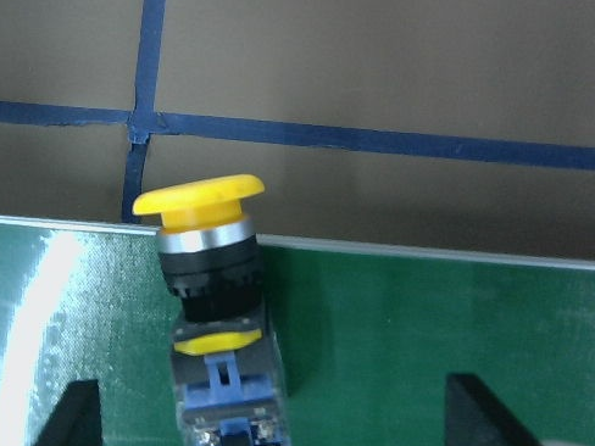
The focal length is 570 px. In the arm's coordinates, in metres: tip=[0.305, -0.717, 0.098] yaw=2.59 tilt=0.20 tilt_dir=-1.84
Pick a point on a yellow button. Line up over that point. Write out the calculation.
Yellow button: pixel (206, 294)
Where the gripper would land: (268, 376)
Gap right in the image ~ -0.018 m
Gap up in the image ~ 0.025 m
Image right, in the arm's axes = (cos(yaw), sin(yaw)) = (cos(2.59), sin(2.59)) = (-0.852, 0.524)
Image up, in the arm's axes = (-sin(yaw), cos(yaw)) = (-0.524, -0.852)
Move = gap right * image right + gap up * image up = -0.018 * (-0.852, 0.524) + 0.025 * (-0.524, -0.852) = (0.002, -0.031) m
New position = tip + move = (0.305, -0.717) + (0.002, -0.031) = (0.307, -0.748) m
Distance to move = sqrt(0.002**2 + (-0.031)**2) = 0.031 m
Already lined up (within 0.02 m)? 0.031 >= 0.02, so no
